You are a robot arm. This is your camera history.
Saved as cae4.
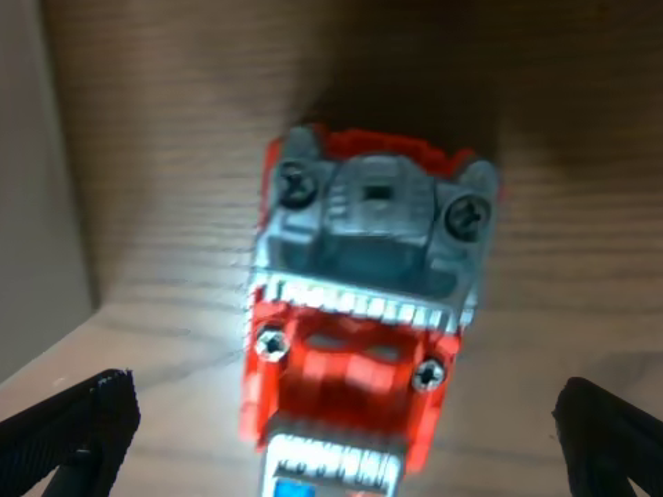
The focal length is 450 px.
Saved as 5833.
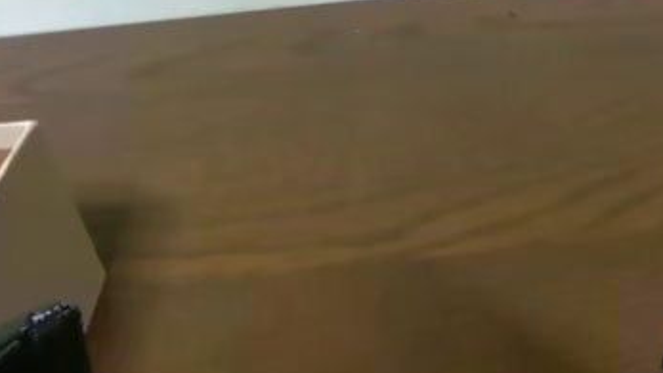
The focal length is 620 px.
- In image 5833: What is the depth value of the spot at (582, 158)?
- Roughly 384 mm from the viewpoint.
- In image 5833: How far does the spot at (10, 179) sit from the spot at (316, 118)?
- ~228 mm
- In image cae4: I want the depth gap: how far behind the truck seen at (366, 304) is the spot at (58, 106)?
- Just about 60 mm.
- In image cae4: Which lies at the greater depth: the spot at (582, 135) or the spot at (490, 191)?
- The spot at (582, 135) is farther.
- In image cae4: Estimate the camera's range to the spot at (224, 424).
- Looks like 200 mm.
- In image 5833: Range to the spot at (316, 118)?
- About 448 mm.
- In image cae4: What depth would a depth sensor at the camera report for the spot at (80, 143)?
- Roughly 166 mm from the viewpoint.
